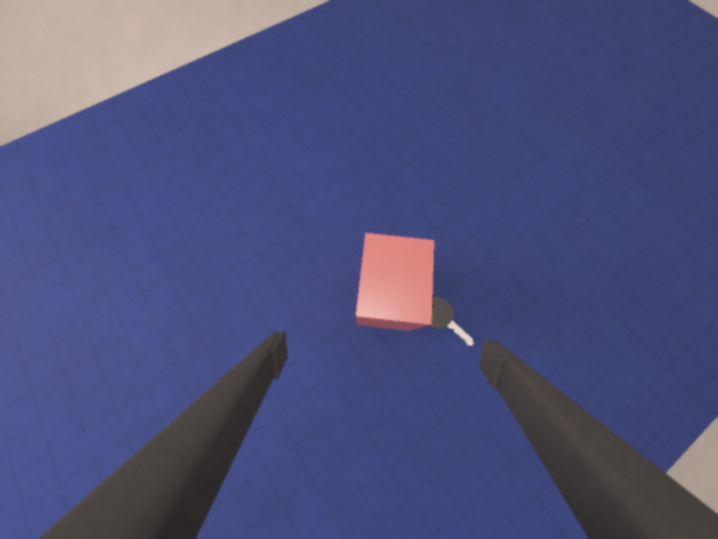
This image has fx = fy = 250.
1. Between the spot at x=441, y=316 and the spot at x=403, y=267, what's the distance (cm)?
approximately 9 cm
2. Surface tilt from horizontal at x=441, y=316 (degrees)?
approximately 0 degrees
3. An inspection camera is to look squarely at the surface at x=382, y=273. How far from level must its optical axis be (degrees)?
approximately 90 degrees
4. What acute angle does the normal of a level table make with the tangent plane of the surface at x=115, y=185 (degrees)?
approximately 90 degrees
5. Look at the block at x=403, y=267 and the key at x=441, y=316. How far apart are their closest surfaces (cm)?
approximately 1 cm
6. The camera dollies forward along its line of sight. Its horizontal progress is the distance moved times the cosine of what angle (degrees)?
approximately 73 degrees
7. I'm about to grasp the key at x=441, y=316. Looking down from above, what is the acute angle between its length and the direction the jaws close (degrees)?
approximately 51 degrees
